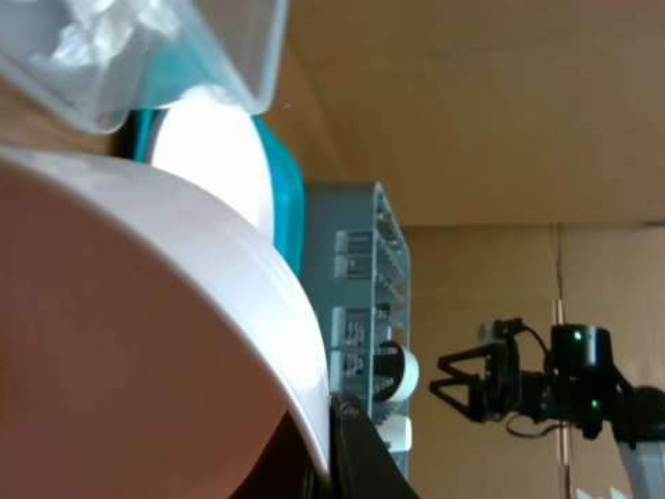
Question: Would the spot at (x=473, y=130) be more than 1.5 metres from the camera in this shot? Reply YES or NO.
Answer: NO

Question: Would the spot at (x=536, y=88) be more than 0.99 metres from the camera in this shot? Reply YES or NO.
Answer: NO

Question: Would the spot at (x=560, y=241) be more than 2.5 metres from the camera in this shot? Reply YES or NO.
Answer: NO

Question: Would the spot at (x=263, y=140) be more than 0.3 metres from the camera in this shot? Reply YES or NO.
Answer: YES

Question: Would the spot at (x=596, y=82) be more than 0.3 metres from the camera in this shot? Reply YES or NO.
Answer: YES

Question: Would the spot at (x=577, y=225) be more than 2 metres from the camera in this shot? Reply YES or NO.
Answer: NO

